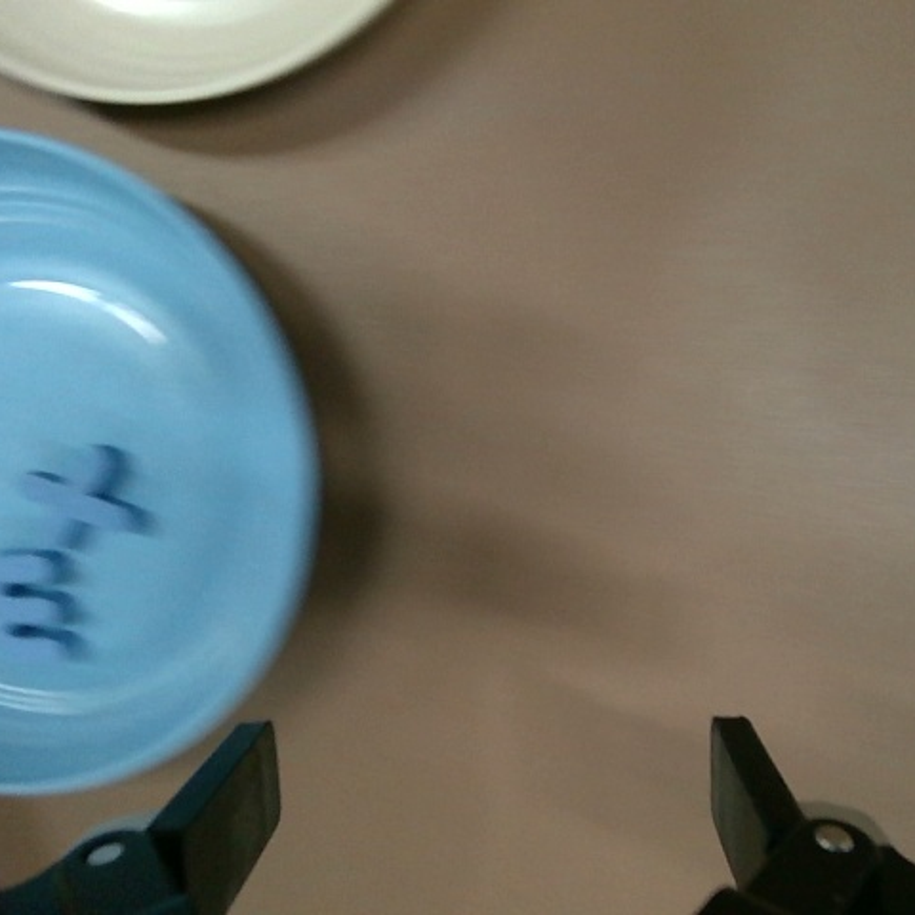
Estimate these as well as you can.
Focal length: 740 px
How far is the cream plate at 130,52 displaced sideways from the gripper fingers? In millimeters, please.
106 millimeters to the left.

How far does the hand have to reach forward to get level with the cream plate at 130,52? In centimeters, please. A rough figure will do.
Approx. 6 centimeters.

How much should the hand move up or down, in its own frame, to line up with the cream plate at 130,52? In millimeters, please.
169 millimeters up.

